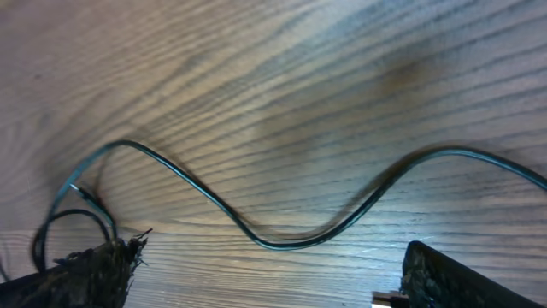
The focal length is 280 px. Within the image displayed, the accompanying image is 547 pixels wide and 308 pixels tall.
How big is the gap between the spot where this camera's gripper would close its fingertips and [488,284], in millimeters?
60

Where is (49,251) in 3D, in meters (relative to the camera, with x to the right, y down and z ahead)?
(-0.278, 0.126, 0.345)

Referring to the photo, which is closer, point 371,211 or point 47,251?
point 371,211

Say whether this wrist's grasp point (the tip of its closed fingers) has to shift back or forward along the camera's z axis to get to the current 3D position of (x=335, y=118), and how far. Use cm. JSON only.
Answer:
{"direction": "forward", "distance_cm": 6.7}

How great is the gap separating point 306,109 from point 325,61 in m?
0.030

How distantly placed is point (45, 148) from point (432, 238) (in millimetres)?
346

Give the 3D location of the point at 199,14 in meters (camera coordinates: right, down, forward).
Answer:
(-0.044, -0.085, 0.171)

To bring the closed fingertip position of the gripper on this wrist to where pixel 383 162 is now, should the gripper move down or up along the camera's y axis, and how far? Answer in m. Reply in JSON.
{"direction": "up", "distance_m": 0.028}

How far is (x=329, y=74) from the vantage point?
0.155 meters

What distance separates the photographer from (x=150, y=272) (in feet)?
0.922

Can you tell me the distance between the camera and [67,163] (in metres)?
0.271

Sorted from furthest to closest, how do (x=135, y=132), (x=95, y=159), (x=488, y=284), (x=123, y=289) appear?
(x=95, y=159), (x=135, y=132), (x=123, y=289), (x=488, y=284)

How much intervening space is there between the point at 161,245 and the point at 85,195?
9.2 cm

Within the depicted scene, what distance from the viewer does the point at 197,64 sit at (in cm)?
18.3

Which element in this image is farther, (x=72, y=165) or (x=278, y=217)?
(x=72, y=165)

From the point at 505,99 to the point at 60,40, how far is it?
30.1 centimetres

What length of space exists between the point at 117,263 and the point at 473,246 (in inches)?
7.06

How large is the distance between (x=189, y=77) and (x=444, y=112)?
0.508 ft

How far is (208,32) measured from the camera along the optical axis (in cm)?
17.2

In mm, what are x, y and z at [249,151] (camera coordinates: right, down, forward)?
(-14, -1, 190)

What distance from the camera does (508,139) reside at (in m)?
0.134

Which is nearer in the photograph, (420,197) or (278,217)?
(420,197)

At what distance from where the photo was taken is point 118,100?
0.219 meters

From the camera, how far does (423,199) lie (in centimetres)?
15.9

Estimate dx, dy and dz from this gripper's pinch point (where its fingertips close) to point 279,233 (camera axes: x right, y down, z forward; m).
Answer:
(0.006, 0.026, 0.110)

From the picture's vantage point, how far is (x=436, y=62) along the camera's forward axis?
135mm

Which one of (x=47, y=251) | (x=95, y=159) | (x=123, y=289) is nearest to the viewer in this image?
(x=123, y=289)
